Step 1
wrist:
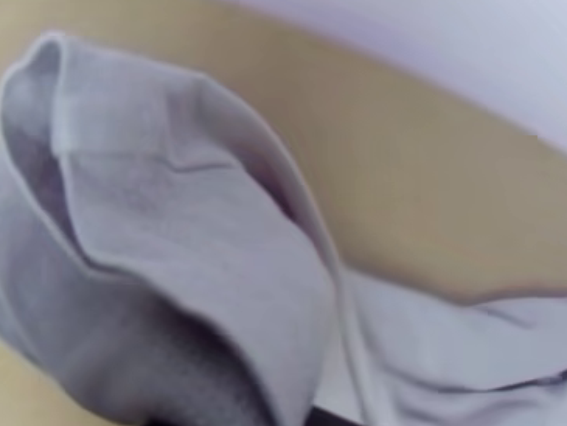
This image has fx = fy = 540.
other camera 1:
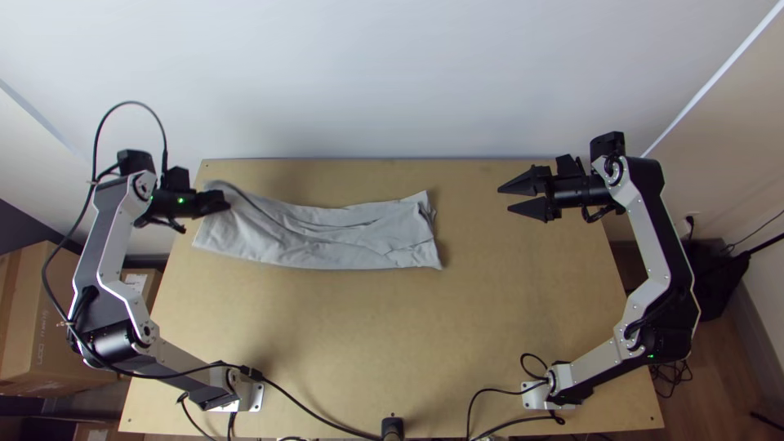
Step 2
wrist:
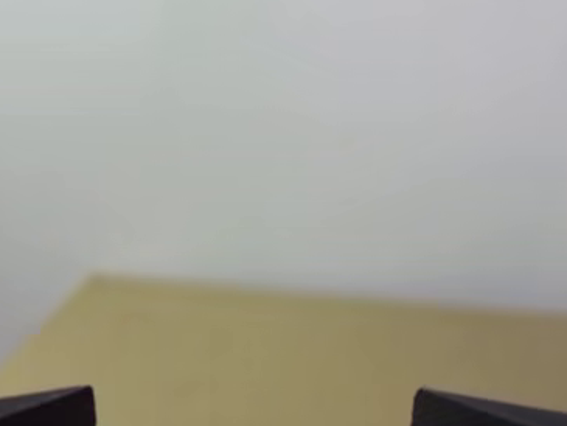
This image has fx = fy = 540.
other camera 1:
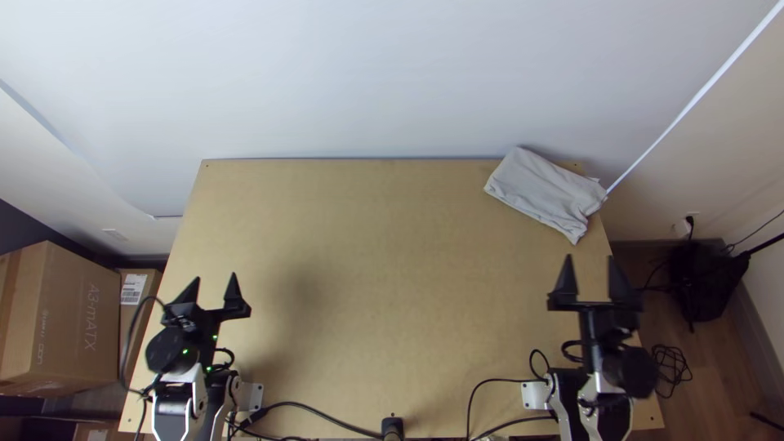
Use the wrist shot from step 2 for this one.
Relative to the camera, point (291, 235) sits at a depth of 591 mm.
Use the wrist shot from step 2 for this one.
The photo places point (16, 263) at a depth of 610 mm.
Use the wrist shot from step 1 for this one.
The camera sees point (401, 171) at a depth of 383 mm.
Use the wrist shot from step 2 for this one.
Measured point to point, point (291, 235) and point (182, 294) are 136 mm apart.
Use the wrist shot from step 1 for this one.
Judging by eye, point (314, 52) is 381 mm from the camera.
